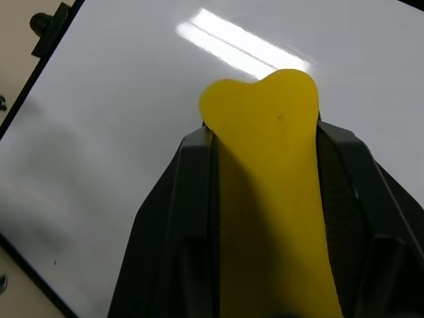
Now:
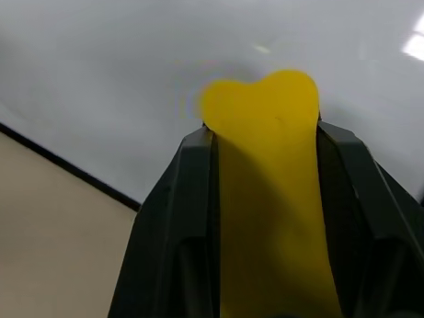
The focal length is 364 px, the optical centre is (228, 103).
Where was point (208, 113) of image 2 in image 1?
moved
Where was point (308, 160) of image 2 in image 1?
moved
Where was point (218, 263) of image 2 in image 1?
on the gripper
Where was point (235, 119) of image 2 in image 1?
moved
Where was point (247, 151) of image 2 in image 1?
moved
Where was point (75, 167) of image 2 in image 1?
out of view
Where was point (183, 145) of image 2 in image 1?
on the gripper
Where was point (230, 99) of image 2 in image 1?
moved
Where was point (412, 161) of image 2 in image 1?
out of view
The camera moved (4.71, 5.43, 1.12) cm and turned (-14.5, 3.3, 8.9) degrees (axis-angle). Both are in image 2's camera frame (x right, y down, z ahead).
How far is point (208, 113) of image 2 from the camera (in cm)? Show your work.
Match in image 1: it moved, so can't triangulate
Depth ≈ 9.4 cm
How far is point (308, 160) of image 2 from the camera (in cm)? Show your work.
Match in image 1: it moved, so can't triangulate
Depth ≈ 8.8 cm
